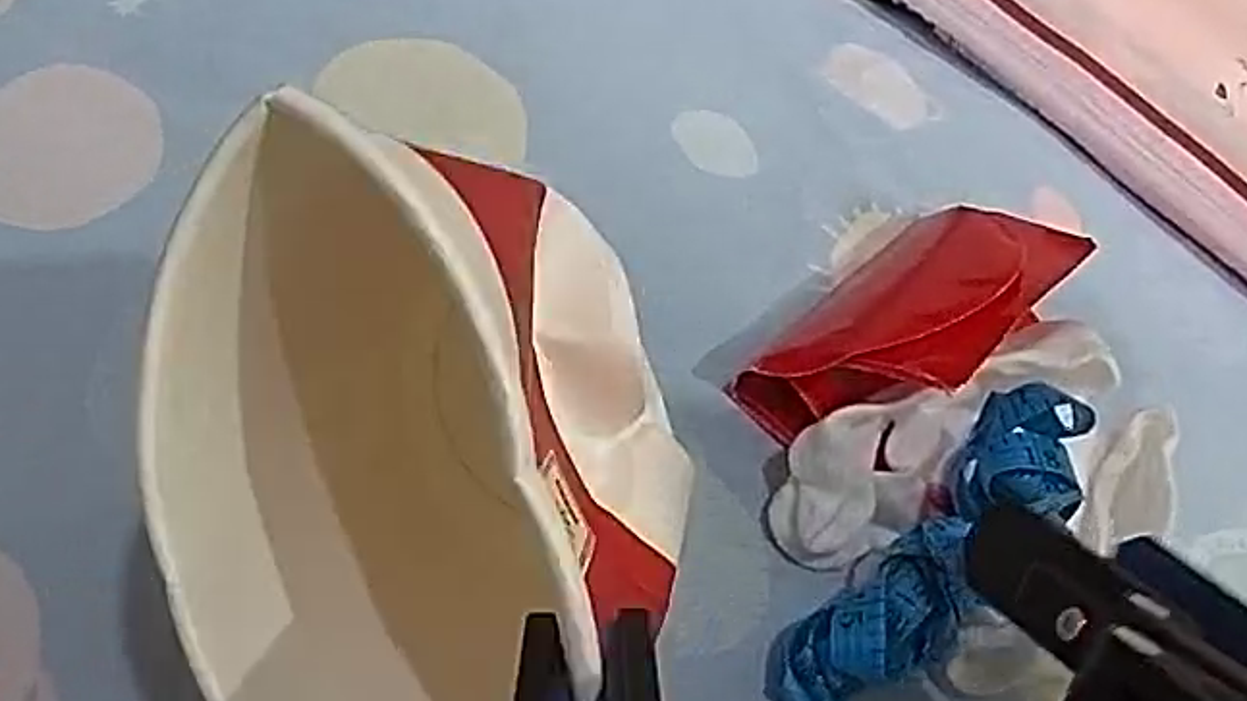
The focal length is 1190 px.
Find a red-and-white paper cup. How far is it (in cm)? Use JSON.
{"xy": [406, 420], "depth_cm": 13.6}
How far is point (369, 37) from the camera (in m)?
0.281
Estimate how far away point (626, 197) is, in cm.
28.0
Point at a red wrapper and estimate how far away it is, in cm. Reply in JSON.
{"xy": [931, 308], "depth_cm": 25.2}
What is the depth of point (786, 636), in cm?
23.0
